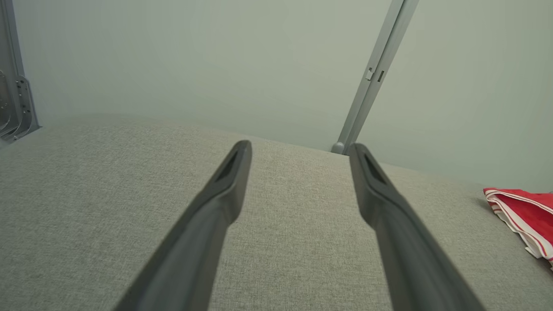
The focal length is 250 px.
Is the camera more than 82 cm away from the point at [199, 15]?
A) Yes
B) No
B
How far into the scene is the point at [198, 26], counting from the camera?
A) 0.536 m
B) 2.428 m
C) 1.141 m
A
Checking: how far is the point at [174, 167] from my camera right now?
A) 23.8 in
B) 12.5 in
B
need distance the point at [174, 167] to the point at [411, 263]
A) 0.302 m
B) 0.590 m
A
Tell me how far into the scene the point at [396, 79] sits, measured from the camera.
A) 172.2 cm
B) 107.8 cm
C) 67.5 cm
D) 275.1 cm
C
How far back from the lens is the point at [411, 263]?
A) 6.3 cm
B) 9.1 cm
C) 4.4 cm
A
